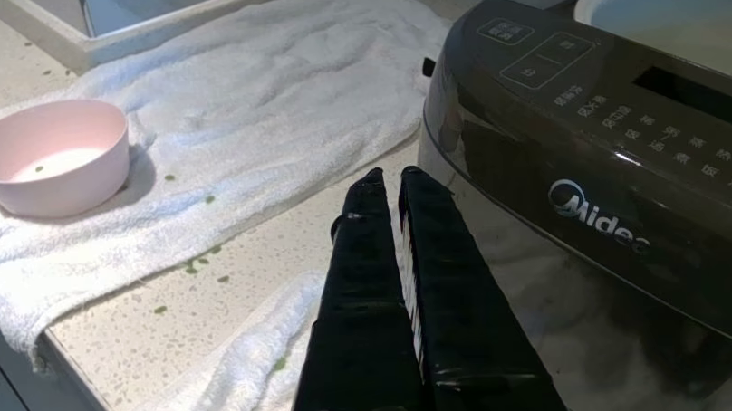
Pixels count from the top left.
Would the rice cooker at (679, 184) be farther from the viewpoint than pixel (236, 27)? no
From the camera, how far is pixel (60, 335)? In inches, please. 14.3 inches, roughly.
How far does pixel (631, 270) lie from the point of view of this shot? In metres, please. Around 0.210 metres.
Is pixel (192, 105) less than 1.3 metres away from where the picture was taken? yes
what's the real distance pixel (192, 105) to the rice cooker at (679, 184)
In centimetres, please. Close to 46.2 centimetres.
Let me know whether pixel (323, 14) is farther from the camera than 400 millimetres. yes
